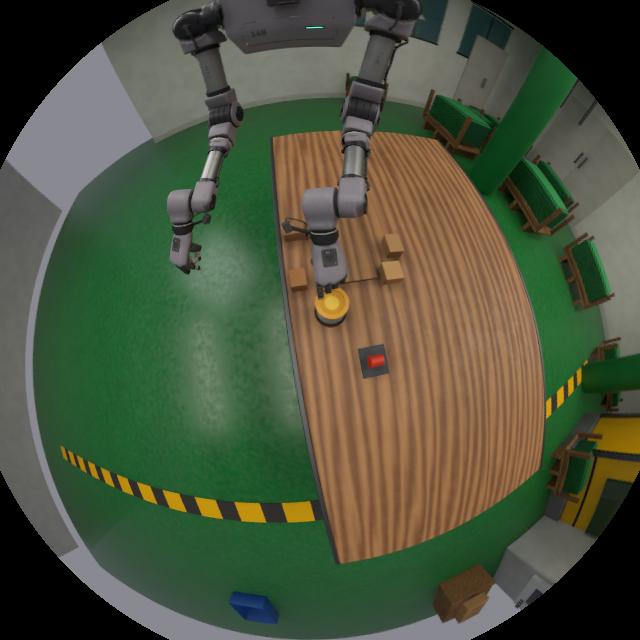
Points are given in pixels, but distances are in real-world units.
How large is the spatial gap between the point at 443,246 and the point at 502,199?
2746mm

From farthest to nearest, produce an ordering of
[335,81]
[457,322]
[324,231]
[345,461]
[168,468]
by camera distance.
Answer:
[335,81] → [168,468] → [457,322] → [345,461] → [324,231]

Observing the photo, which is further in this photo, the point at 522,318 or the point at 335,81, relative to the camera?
the point at 335,81

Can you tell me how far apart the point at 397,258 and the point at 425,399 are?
0.53 m

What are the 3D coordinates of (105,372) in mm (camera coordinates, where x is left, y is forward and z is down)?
(2274, 1386, 557)

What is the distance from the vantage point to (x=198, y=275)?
1598 millimetres

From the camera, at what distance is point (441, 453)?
594 millimetres

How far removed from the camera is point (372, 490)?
57.0 cm

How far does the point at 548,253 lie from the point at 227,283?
4.20 m

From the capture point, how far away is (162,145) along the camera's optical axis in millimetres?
2278

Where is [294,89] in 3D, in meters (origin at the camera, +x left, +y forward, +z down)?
(0.468, 2.228, -4.226)

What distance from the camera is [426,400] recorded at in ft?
2.11

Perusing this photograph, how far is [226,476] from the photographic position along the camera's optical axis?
1232 millimetres

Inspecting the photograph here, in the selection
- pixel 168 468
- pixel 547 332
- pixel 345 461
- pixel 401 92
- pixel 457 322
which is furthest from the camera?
pixel 401 92

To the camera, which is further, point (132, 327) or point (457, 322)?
point (132, 327)

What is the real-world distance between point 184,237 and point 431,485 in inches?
46.35

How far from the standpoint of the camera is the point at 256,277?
1585 millimetres

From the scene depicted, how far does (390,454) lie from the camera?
0.60m

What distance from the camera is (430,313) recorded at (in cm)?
71.3

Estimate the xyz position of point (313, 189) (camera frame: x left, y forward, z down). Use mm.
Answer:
(13, 375, -264)

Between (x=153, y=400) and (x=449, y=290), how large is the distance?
220.3cm

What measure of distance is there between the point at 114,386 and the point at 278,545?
2.16 metres

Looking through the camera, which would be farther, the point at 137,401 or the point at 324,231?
the point at 137,401
